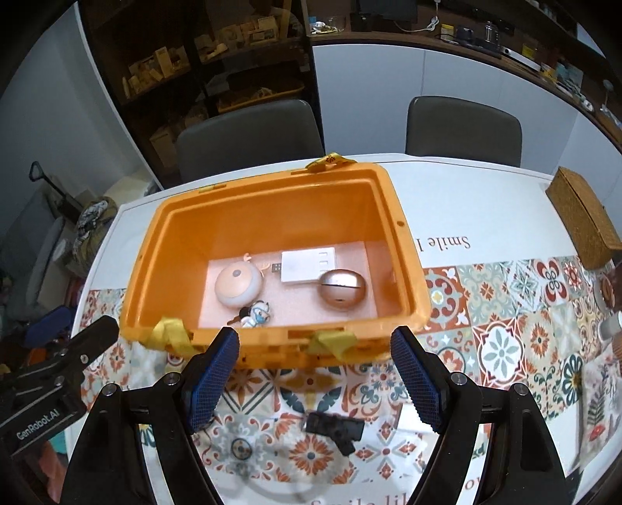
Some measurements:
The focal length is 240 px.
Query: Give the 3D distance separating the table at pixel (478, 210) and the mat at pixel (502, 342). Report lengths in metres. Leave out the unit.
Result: 0.260
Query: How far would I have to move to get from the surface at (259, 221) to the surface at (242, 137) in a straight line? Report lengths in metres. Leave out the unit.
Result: 0.349
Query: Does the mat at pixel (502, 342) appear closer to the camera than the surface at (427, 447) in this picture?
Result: no
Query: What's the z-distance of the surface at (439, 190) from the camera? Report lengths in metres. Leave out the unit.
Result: 0.418
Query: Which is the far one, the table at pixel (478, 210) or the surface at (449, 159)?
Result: surface at (449, 159)
